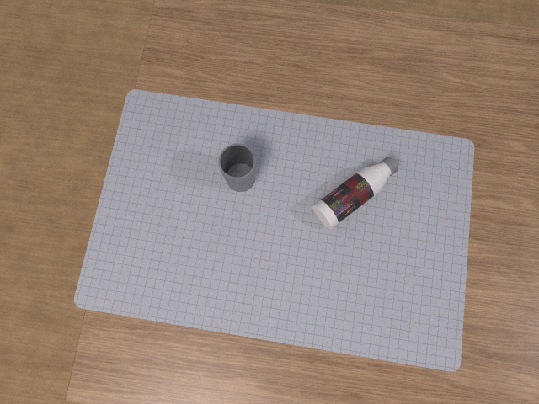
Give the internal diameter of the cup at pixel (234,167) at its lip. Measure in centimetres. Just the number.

5.3

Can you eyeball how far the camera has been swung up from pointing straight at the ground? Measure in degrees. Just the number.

14

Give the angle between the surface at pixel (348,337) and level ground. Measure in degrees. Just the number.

0

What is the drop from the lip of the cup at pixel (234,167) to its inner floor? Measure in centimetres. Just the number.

8.1

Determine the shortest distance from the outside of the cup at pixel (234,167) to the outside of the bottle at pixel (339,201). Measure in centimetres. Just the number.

10.7

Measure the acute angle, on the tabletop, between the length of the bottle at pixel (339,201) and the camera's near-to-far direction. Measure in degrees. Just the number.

54

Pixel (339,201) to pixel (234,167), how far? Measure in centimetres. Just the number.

19.2

